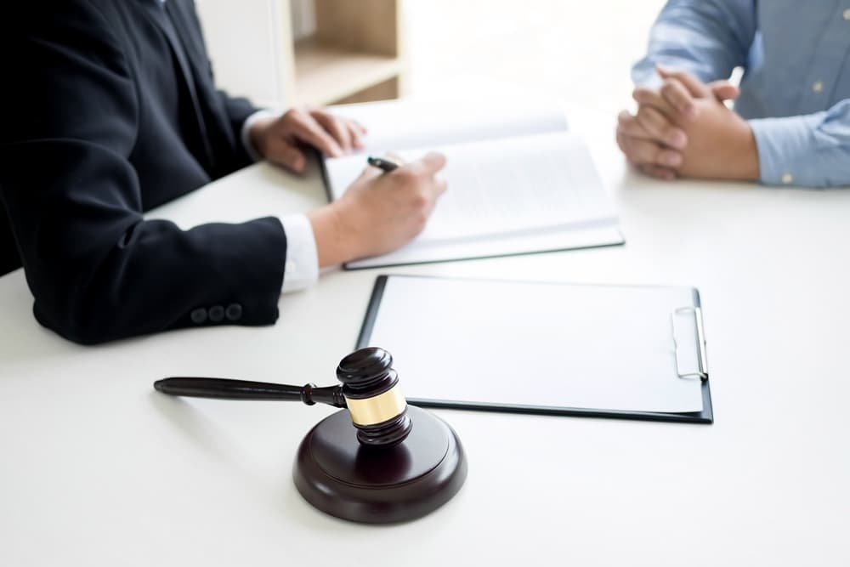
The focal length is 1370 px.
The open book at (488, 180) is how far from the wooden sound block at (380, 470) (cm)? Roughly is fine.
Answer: approx 50 centimeters
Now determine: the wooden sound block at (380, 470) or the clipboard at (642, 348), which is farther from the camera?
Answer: The clipboard, it's more distant.
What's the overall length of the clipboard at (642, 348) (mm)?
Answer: I'd say 296 millimeters.
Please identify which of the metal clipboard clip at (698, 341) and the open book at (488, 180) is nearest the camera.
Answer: Should be the metal clipboard clip.
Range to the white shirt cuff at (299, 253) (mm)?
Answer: 1250 millimeters.
